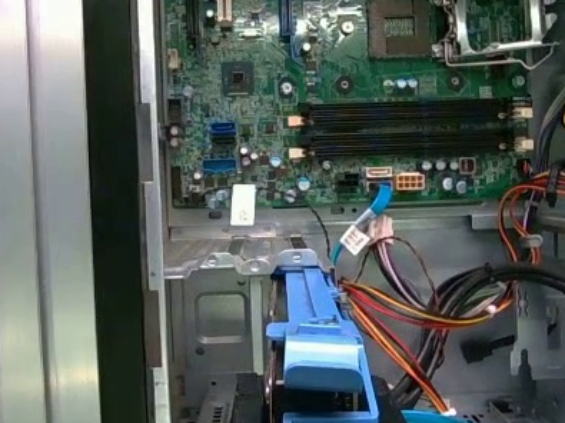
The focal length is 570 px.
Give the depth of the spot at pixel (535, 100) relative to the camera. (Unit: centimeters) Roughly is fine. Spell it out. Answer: Thirty-nine centimetres
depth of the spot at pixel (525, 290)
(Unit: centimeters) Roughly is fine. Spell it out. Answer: Thirty-five centimetres
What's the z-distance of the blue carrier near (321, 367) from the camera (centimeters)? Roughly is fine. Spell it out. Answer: Thirteen centimetres
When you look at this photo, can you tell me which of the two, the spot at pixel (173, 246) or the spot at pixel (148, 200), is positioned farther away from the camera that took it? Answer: The spot at pixel (173, 246)
